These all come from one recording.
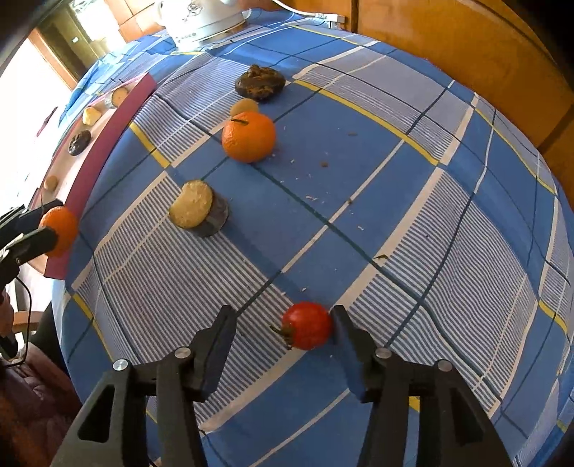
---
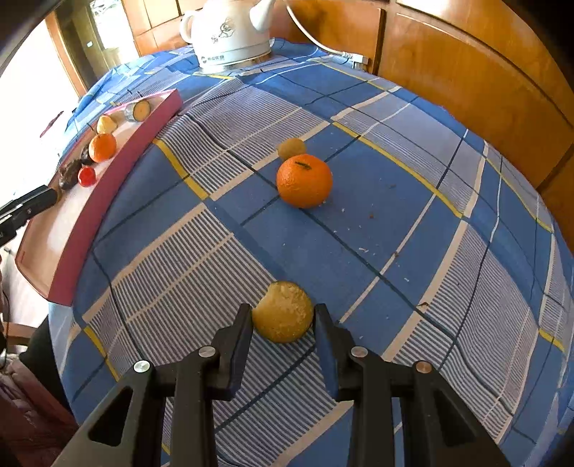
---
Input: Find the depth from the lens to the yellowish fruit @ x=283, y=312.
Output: 4.4 inches
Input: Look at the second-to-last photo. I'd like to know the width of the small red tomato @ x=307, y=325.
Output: 1.1 inches
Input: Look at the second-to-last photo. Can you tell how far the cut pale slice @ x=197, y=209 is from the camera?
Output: 5.0 inches
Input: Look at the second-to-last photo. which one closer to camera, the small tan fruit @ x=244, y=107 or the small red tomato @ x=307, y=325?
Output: the small red tomato
